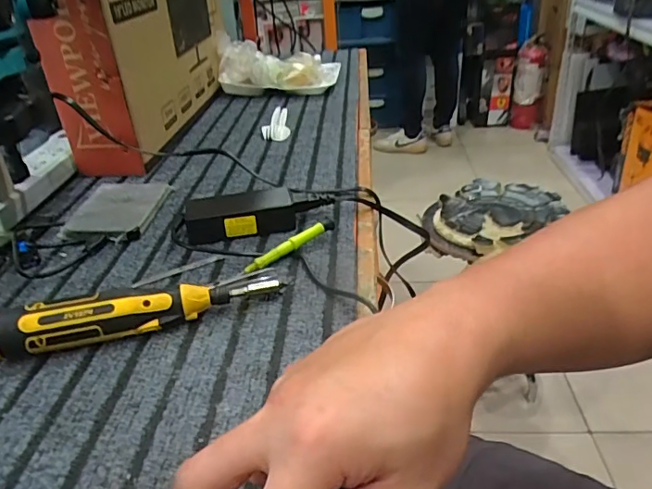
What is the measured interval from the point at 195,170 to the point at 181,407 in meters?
0.421

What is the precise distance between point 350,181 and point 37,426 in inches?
16.23

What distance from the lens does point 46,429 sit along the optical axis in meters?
0.335

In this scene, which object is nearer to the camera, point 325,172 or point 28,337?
point 28,337

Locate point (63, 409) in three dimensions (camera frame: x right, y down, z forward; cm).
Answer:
(-17.6, 11.1, 34.8)

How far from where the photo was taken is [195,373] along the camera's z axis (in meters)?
0.368

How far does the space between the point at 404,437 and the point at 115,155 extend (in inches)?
23.37

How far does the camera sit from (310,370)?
24.4 centimetres

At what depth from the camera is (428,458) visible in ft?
0.723

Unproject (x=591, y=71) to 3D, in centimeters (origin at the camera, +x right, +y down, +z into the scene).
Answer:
(119.7, -77.9, 234.0)

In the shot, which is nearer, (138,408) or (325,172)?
(138,408)

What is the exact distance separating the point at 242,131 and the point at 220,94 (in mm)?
224

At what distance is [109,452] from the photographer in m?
0.315

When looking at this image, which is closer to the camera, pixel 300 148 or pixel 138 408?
pixel 138 408

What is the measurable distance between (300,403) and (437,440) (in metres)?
0.061

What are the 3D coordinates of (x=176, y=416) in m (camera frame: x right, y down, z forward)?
(-0.097, 0.111, 0.335)

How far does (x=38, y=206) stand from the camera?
639 millimetres

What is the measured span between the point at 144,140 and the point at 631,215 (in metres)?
0.582

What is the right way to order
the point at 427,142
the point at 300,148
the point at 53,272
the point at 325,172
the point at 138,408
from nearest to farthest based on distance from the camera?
1. the point at 138,408
2. the point at 53,272
3. the point at 325,172
4. the point at 300,148
5. the point at 427,142

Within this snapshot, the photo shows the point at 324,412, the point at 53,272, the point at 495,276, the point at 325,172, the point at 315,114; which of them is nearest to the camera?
the point at 324,412

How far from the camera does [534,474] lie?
0.446 meters

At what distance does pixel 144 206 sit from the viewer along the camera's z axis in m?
0.576

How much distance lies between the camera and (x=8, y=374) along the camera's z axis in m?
0.381
